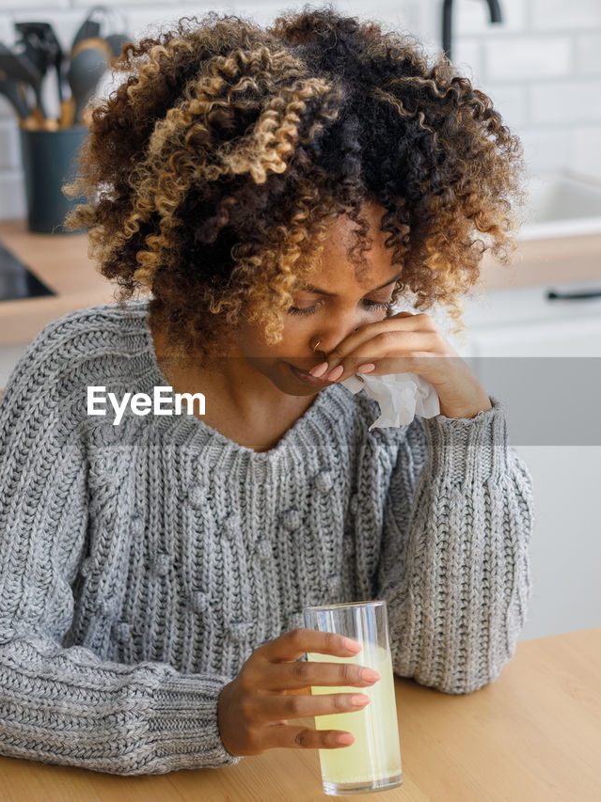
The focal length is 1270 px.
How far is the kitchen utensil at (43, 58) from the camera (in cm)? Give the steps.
Edge pixels: (22, 22), (62, 102)
True size ≈ 15.7 cm
Apparent size = sqrt((62 - 22)^2 + (102 - 22)^2) = 89 px
Depth = focal length * true size / apparent size = 1270 * 15.7 / 89 = 224.0 cm
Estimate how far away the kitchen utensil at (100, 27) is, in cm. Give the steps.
Edge pixels: (73, 39), (130, 39)
True size ≈ 10.5 cm
Apparent size = 130 - 73 = 57 px
Depth = focal length * true size / apparent size = 1270 * 10.5 / 57 = 233.9 cm
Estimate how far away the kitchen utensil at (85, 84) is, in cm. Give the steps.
Edge pixels: (110, 48), (73, 123)
True size ≈ 14.3 cm
Apparent size = sqrt((110 - 73)^2 + (123 - 48)^2) = 84 px
Depth = focal length * true size / apparent size = 1270 * 14.3 / 84 = 216.2 cm
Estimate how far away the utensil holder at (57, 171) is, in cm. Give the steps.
Edge pixels: (55, 130), (58, 233)
True size ≈ 18.2 cm
Apparent size = sqrt((58 - 55)^2 + (233 - 130)^2) = 103 px
Depth = focal length * true size / apparent size = 1270 * 18.2 / 103 = 224.4 cm
